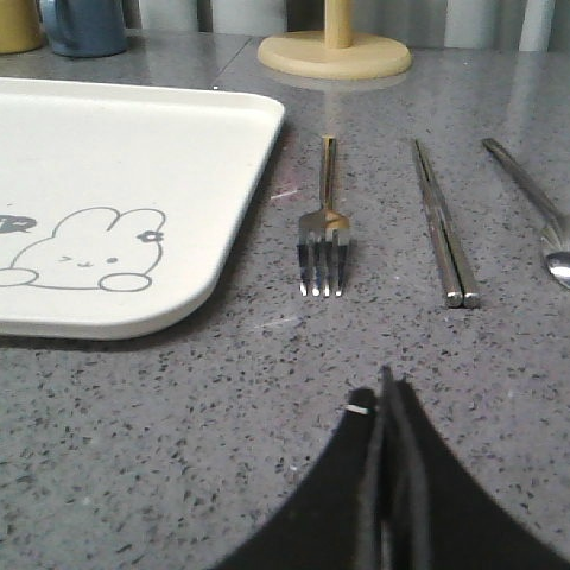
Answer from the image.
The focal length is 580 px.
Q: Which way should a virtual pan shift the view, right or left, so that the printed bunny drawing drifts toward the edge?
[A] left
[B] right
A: [B] right
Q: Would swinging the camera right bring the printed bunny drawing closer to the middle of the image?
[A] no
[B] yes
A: [A] no
